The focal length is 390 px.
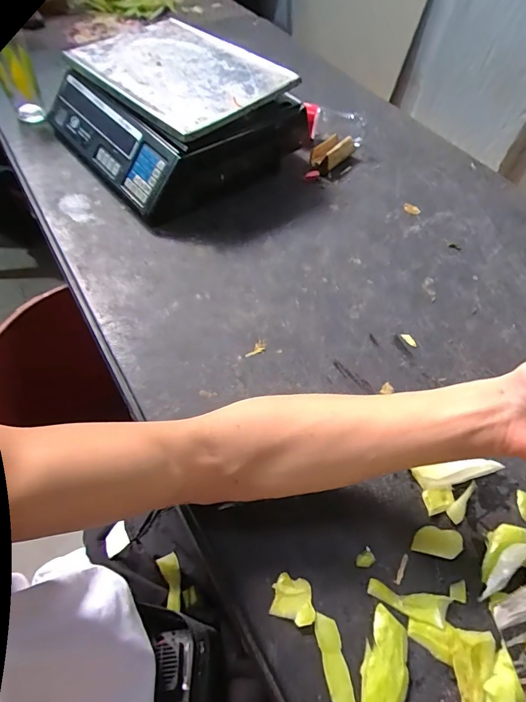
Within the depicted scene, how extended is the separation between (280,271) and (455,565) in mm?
396

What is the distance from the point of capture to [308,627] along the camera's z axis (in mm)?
322

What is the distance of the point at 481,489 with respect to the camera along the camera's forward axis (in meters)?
0.40

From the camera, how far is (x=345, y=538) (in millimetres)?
366

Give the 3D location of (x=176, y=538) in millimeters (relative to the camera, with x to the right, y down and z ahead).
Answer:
(-102, 222, 467)

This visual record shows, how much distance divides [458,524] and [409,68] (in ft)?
5.13

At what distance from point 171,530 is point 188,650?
0.401 feet

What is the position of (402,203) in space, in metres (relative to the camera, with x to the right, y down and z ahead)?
(0.233, -0.245, 0.657)

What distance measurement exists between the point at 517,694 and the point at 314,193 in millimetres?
649

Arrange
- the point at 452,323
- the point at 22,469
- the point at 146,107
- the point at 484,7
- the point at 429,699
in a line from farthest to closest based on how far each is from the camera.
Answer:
the point at 484,7, the point at 146,107, the point at 452,323, the point at 429,699, the point at 22,469

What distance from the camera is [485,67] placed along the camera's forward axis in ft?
4.03

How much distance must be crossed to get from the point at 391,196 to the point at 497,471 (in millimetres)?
470

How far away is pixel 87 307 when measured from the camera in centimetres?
49.7

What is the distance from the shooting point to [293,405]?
0.34m

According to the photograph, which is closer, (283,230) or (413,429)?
(413,429)

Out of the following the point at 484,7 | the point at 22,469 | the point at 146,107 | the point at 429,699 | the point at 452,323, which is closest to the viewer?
the point at 22,469

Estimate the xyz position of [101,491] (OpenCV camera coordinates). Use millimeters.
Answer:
(-106, 92, 258)

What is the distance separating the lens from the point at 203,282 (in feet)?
1.75

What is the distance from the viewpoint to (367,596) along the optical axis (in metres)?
0.34

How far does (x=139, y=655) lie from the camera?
0.37 meters

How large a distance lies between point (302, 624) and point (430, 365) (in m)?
0.31

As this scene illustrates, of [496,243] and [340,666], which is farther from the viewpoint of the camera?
[496,243]
